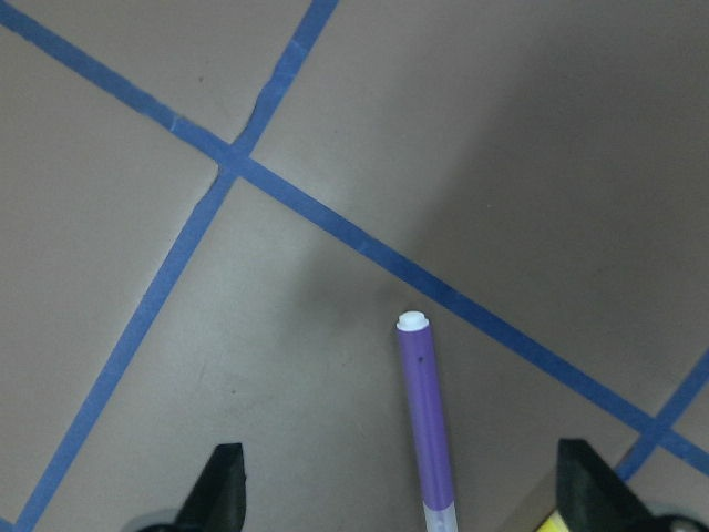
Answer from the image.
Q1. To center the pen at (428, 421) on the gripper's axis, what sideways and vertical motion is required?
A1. 0.021 meters right, 0.026 meters down

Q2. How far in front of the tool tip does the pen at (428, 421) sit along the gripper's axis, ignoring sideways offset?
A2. 0.083 meters

